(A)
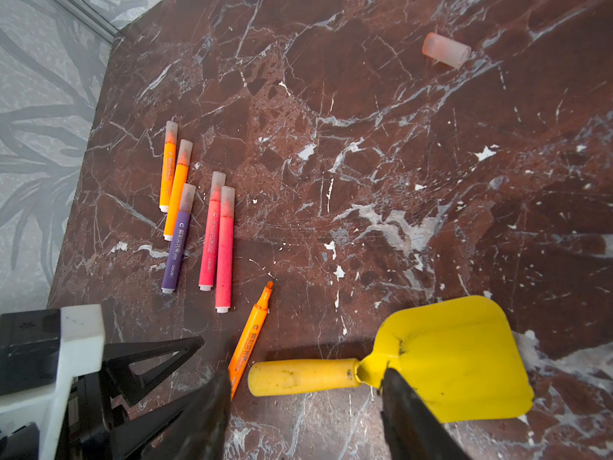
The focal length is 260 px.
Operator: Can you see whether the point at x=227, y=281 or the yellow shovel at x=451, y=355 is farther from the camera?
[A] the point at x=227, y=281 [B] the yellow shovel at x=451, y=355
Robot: [A] the point at x=227, y=281
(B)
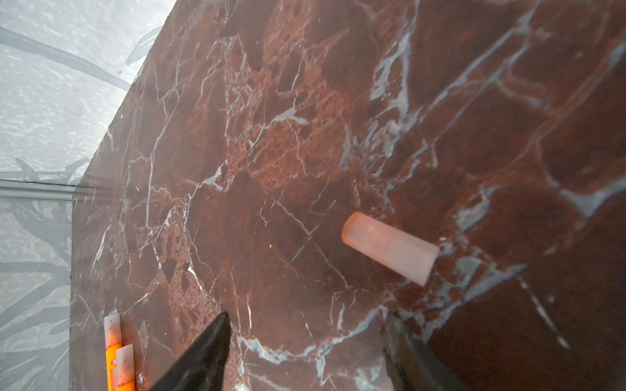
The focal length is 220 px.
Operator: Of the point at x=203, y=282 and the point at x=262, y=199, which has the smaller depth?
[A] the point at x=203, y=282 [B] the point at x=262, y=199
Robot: [B] the point at x=262, y=199
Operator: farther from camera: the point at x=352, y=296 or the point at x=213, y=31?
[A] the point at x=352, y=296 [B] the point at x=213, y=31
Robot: [B] the point at x=213, y=31
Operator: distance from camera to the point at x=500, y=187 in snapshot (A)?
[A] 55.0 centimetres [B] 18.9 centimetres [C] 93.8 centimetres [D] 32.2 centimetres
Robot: [B] 18.9 centimetres
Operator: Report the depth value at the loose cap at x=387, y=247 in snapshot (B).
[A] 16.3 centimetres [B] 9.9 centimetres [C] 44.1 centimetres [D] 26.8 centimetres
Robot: [B] 9.9 centimetres
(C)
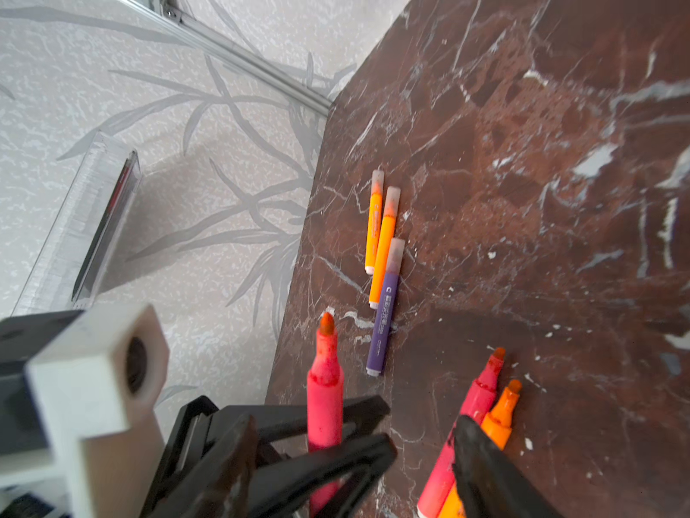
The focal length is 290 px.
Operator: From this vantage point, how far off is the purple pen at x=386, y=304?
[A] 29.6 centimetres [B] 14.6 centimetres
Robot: [A] 29.6 centimetres
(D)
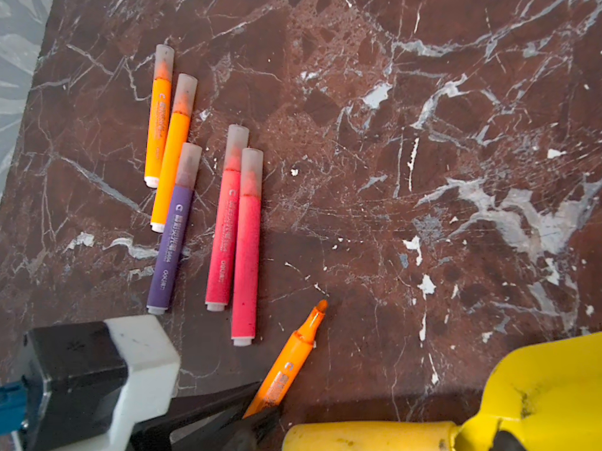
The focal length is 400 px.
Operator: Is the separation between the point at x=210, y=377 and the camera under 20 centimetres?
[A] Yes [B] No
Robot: [B] No
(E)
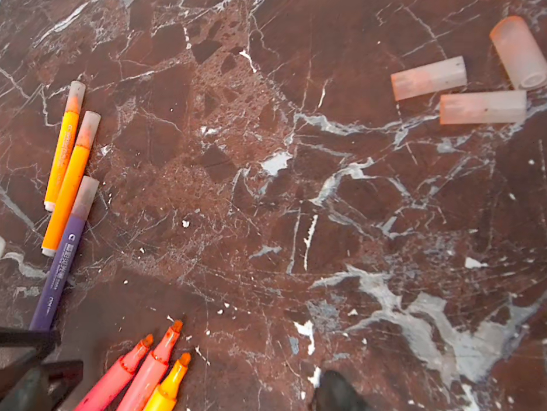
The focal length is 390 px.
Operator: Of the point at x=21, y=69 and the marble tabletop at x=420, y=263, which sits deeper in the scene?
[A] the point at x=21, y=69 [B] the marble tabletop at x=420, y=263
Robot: [A] the point at x=21, y=69
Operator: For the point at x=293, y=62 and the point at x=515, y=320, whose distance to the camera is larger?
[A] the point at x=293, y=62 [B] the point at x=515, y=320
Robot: [A] the point at x=293, y=62
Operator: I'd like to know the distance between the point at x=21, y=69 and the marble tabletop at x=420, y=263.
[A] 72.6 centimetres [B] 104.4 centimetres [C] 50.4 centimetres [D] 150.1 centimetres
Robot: [C] 50.4 centimetres
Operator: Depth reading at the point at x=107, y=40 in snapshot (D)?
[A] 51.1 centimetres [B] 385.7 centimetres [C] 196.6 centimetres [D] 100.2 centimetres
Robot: [A] 51.1 centimetres
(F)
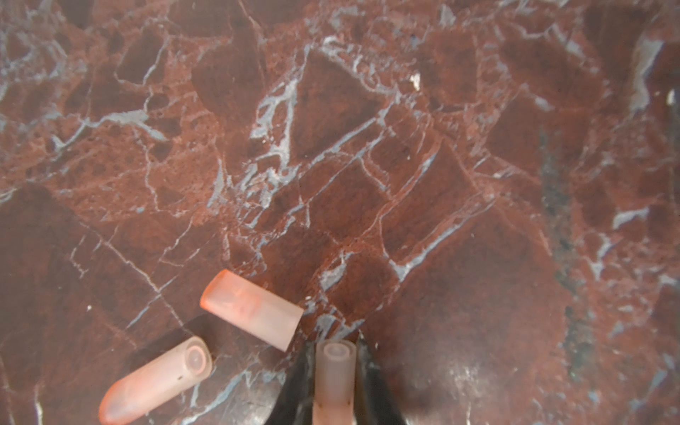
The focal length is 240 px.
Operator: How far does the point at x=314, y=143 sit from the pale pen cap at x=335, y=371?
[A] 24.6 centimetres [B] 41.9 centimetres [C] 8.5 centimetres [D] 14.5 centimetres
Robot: [C] 8.5 centimetres
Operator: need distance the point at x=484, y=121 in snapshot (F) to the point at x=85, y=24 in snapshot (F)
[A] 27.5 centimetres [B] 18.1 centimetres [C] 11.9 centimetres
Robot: [B] 18.1 centimetres
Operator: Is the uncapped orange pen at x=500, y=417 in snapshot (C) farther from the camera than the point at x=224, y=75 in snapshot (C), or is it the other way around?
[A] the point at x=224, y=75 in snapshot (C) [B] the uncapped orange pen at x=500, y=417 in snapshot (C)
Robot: [A] the point at x=224, y=75 in snapshot (C)
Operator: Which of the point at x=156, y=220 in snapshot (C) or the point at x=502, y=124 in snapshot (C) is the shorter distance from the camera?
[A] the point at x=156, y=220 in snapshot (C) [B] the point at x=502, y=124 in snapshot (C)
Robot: [B] the point at x=502, y=124 in snapshot (C)
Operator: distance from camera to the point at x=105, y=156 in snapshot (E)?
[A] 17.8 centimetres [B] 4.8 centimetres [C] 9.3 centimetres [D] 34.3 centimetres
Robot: [D] 34.3 centimetres
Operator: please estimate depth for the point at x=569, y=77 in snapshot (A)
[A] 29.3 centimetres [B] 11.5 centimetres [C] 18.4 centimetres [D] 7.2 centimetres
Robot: [C] 18.4 centimetres
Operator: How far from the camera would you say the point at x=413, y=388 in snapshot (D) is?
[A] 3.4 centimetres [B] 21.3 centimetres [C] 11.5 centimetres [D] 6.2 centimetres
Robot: [B] 21.3 centimetres
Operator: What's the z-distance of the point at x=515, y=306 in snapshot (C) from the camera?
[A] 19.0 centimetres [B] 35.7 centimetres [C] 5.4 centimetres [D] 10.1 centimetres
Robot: [A] 19.0 centimetres
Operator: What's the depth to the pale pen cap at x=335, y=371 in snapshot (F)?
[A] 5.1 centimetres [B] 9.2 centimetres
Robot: [B] 9.2 centimetres
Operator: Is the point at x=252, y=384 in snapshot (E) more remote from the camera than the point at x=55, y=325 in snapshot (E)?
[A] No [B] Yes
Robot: [A] No
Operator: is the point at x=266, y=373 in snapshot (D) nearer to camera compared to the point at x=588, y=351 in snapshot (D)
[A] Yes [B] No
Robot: [B] No
